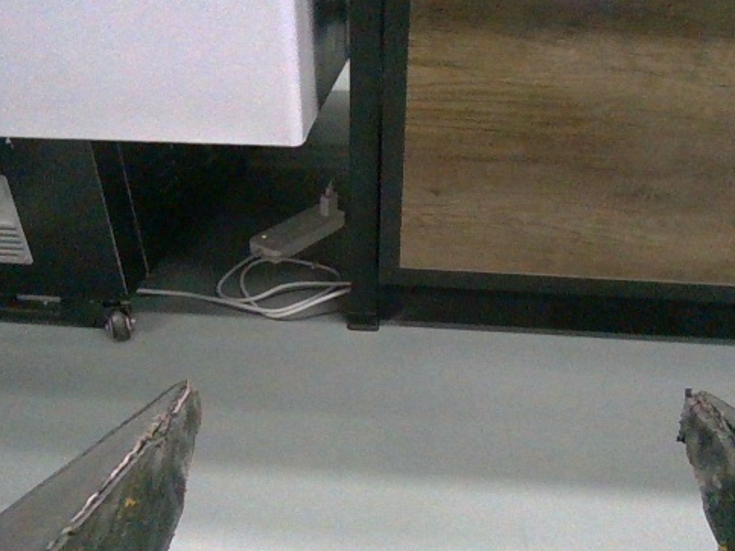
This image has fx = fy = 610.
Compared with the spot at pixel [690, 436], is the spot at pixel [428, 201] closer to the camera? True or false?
false
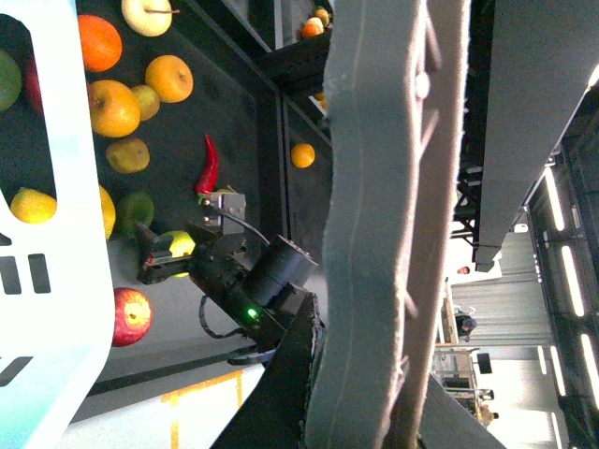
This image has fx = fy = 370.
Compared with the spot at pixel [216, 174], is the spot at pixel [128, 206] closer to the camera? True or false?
true
